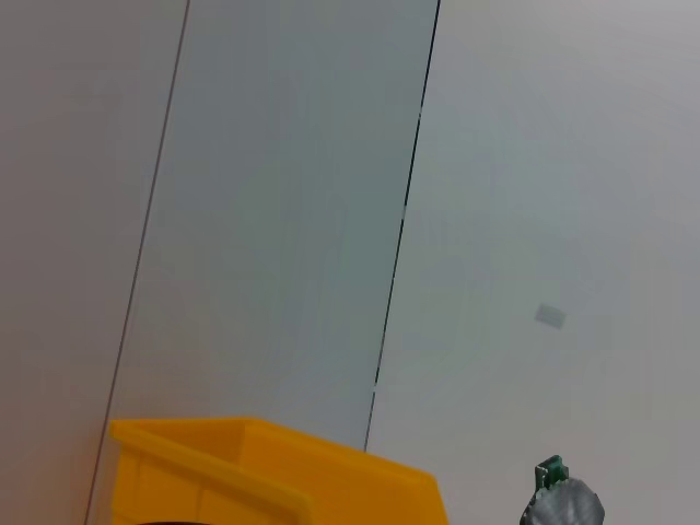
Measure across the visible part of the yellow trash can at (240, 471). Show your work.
Actual span ≈ 21.0 cm
Opposite edges: (118, 471), (421, 471)
Span in the image = 421 - 118 = 303 px
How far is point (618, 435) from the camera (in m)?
0.703
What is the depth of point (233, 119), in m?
0.571
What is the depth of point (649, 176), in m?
0.724
